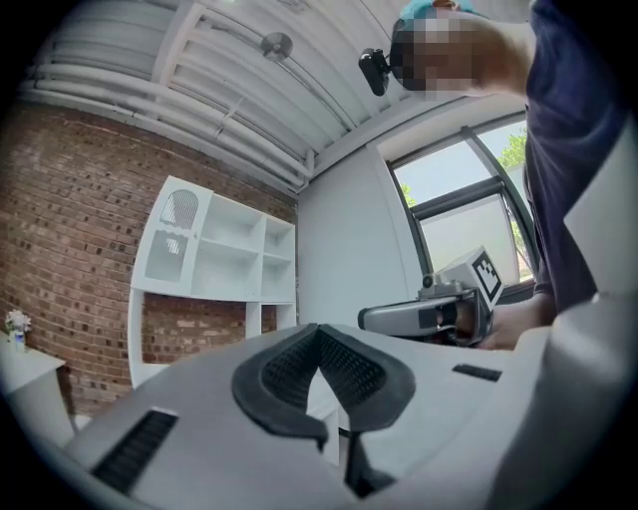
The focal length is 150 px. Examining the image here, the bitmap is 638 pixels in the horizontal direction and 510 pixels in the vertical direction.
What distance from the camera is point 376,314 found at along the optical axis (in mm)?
138

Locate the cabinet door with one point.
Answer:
(176, 238)

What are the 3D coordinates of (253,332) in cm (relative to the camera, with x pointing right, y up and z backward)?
(-42.2, -51.2, -87.5)

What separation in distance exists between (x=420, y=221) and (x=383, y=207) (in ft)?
1.257

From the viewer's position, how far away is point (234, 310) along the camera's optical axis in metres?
1.021

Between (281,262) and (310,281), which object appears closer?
(281,262)

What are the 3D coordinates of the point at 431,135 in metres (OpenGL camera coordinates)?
(1.094, 1.151, -1.021)

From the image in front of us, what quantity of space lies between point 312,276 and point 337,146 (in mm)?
1396

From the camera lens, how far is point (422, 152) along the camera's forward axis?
1.163 meters

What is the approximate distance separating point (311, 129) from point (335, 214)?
3.166ft

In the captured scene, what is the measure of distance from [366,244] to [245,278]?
94.6cm

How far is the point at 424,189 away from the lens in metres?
1.146

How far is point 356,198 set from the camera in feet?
4.144

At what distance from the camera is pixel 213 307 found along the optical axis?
0.914 meters

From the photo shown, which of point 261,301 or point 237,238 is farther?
point 237,238

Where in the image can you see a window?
(470, 215)

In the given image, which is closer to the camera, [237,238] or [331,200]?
[237,238]

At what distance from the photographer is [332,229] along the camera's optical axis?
137.1cm

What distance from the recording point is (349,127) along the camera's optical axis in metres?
1.283
